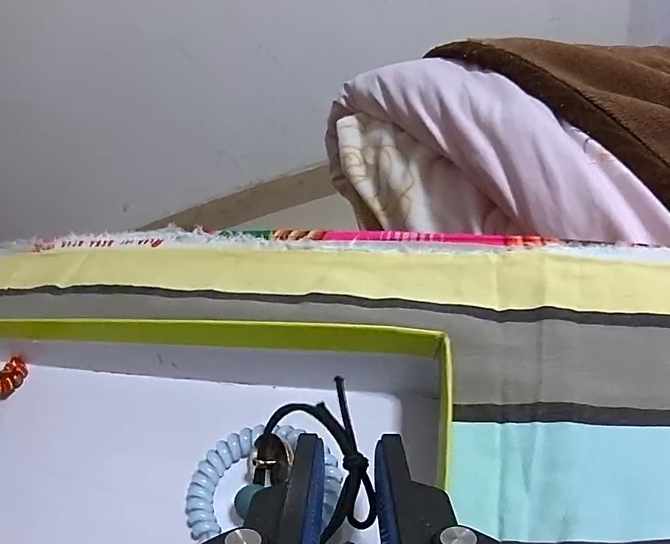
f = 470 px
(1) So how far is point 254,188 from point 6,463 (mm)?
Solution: Approximately 1105mm.
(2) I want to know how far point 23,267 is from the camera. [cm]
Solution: Approximately 30.4cm.
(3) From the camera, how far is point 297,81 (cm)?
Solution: Approximately 110.4cm.
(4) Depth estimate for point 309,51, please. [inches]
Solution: Approximately 41.8in.
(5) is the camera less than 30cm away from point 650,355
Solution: Yes.
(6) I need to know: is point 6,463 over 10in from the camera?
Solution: No.
